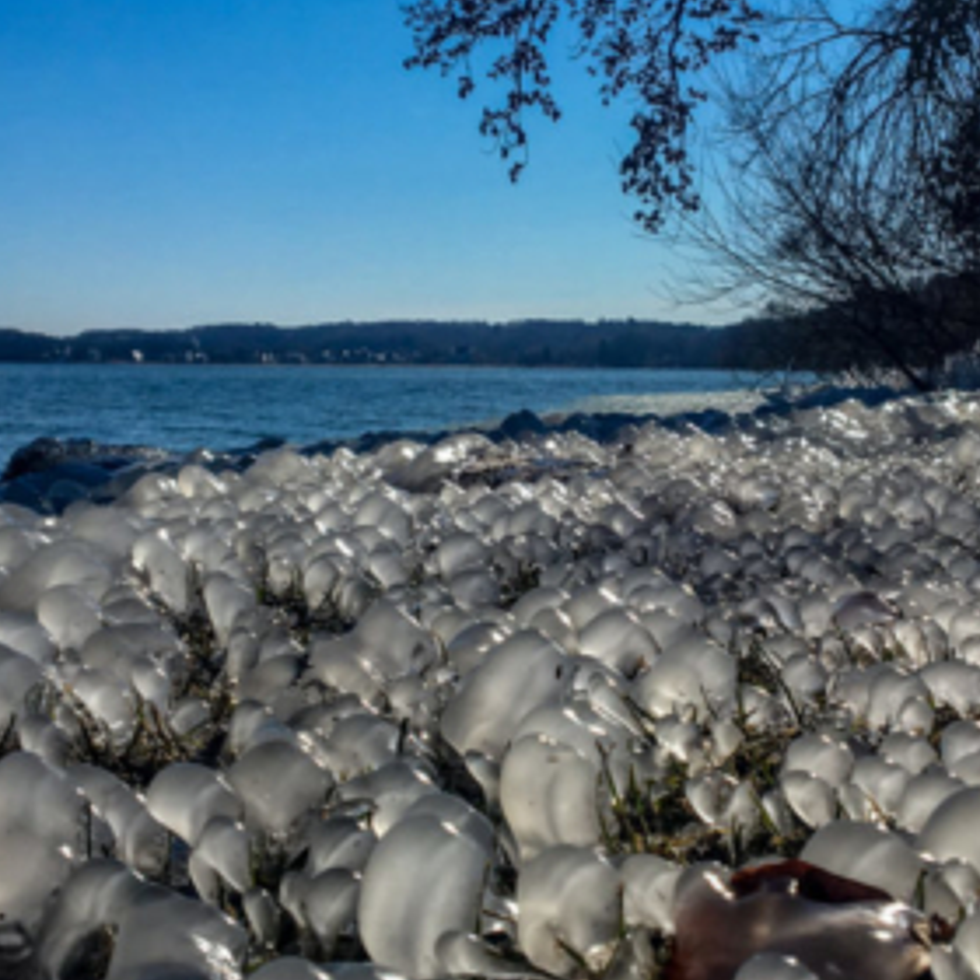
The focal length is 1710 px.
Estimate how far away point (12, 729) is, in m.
0.816
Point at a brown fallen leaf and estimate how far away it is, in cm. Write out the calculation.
Pixel: (785, 925)
Edges: (663, 971), (925, 922)
Size in the image = sqrt((925 - 663)^2 + (971 - 922)^2) = 267 px
Real size ≈ 9.2 cm
Depth = focal length * real size / size in the image = 1710 * 9.2 / 267 = 58.9 cm
